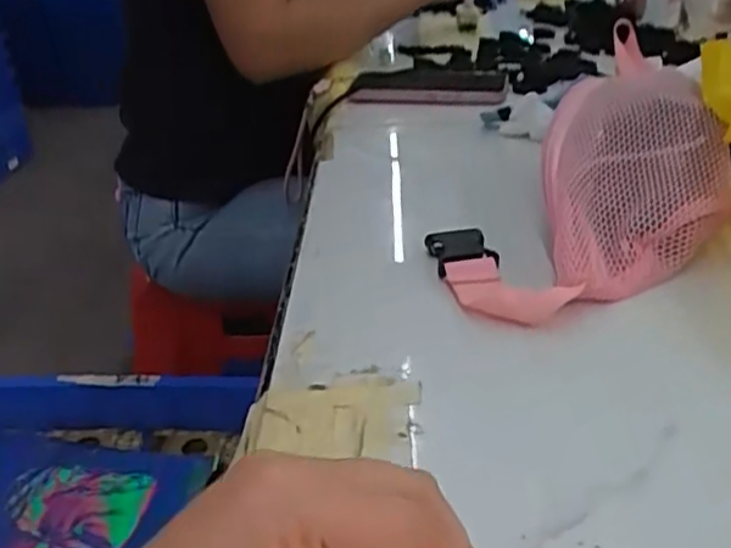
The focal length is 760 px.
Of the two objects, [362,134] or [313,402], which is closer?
[313,402]

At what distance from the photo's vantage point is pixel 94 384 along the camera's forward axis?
0.754 meters

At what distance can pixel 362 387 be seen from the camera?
375mm

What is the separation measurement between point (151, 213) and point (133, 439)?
12.58 inches

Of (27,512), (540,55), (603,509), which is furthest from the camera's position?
(540,55)

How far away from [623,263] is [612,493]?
0.554 feet

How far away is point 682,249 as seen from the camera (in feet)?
1.483

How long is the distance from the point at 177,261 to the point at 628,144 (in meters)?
0.624

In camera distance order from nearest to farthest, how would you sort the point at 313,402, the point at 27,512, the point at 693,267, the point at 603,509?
the point at 603,509
the point at 313,402
the point at 693,267
the point at 27,512

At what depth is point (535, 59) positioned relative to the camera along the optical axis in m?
0.879

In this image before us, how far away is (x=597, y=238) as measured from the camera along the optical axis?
1.443ft

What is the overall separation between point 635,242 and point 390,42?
0.601m

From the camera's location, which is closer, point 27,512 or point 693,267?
point 693,267

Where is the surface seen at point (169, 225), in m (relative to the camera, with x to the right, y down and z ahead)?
(-0.244, -0.060, 0.944)

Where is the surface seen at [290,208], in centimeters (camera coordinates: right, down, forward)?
(-8.3, -7.2, 84.0)

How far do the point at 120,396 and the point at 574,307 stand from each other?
503 millimetres

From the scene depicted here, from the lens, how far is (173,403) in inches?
29.62

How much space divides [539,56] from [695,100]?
1.365 ft

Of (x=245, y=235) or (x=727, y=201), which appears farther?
(x=245, y=235)

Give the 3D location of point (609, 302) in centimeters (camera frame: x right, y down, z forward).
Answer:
(13.6, 1.6, 42.1)

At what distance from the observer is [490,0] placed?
43.73 inches

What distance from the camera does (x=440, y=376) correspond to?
1.393 ft

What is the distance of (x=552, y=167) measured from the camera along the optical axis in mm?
481
